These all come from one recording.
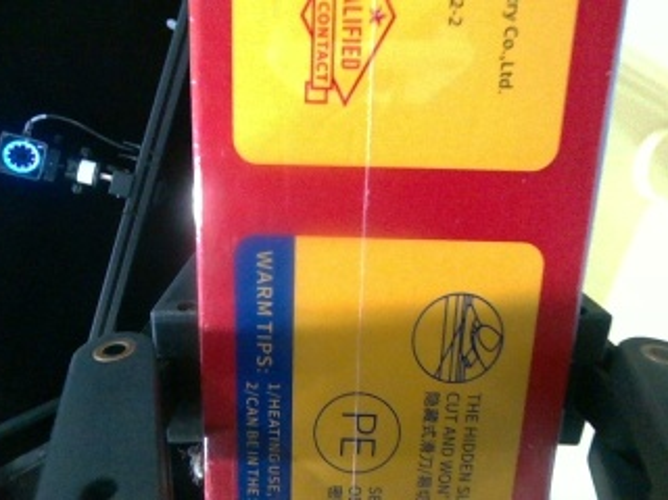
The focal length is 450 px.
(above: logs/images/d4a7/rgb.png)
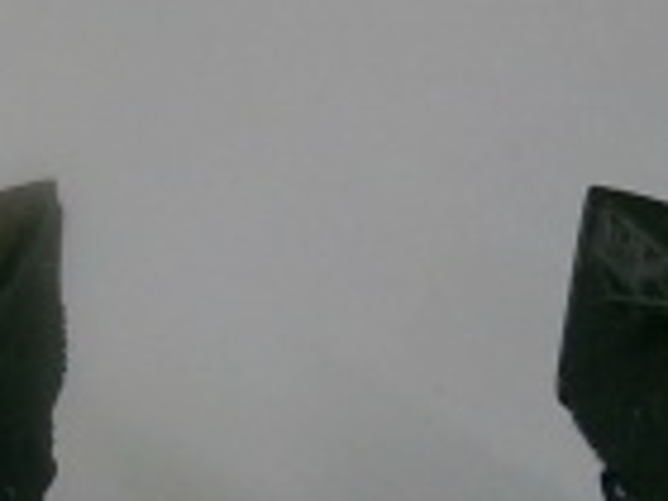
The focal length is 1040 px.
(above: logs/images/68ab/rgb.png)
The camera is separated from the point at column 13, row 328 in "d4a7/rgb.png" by 0.811 meters.
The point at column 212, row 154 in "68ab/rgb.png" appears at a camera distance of 0.262 meters.
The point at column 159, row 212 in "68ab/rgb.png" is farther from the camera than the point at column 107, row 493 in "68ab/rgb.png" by 0.053 meters.
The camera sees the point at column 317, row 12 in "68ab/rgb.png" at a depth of 0.307 meters.
